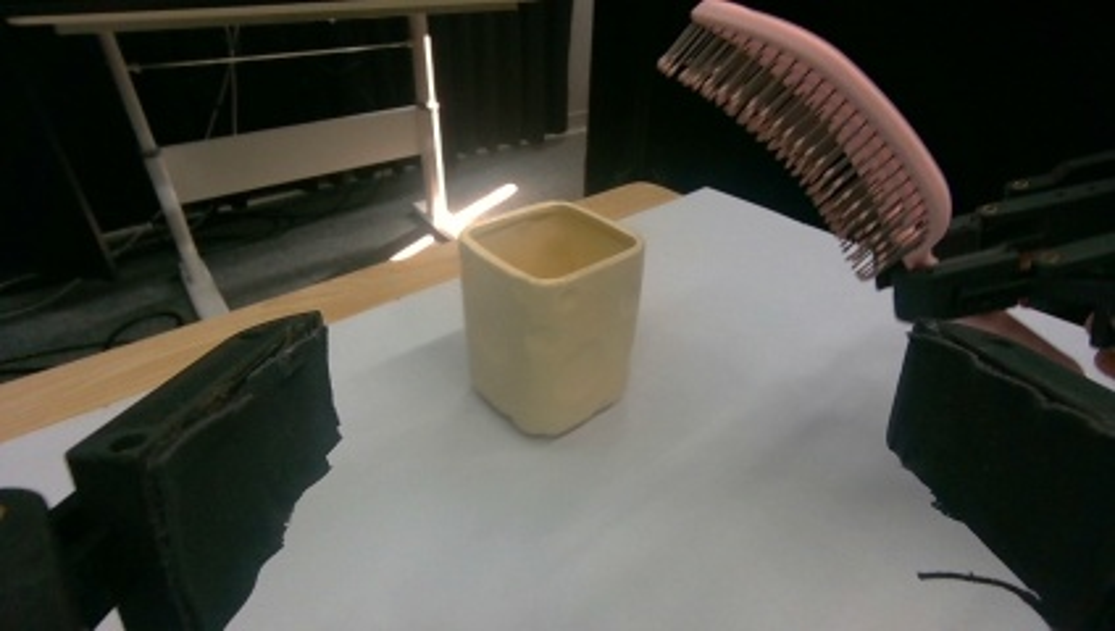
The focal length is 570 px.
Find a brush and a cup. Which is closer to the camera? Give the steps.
Brush: pixel (761, 67), depth ≈ 18.1 cm
Cup: pixel (550, 258), depth ≈ 36.6 cm
Compare the depths: 18.1 < 36.6
Answer: brush
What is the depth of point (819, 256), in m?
0.543
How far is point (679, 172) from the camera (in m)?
1.342
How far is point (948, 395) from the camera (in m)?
0.080
